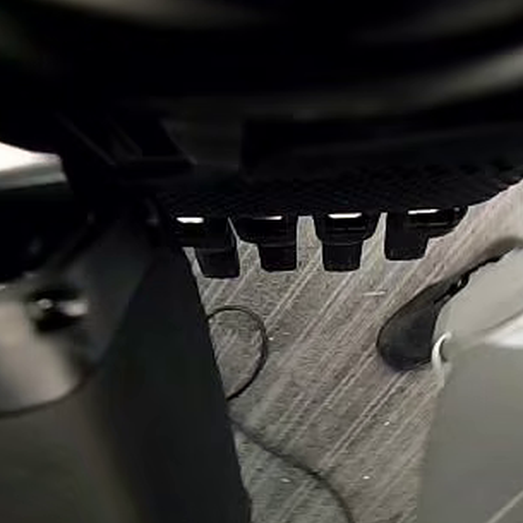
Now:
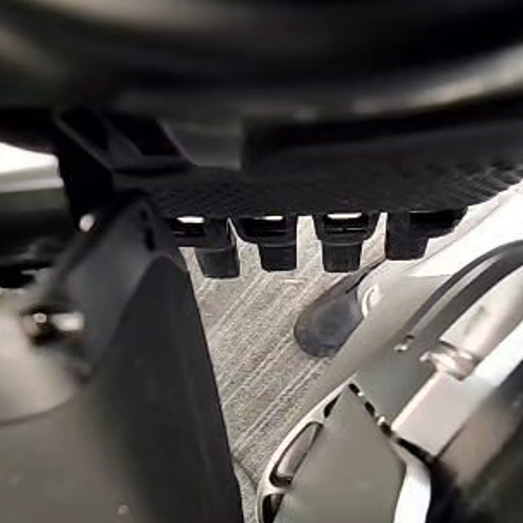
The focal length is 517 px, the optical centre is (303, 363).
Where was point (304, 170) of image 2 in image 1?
on the gripper
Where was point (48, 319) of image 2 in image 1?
on the gripper
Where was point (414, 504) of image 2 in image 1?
out of view
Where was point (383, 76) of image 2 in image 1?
on the gripper
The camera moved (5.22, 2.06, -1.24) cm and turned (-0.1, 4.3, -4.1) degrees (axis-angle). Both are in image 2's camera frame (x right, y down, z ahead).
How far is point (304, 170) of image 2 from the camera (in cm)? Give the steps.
Same point in image 1: it moves with the camera, so can't triangulate
Depth by eye ≈ 6.3 cm
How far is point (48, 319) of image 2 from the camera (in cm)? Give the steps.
Same point in image 1: it moves with the camera, so can't triangulate
Depth by eye ≈ 4.3 cm
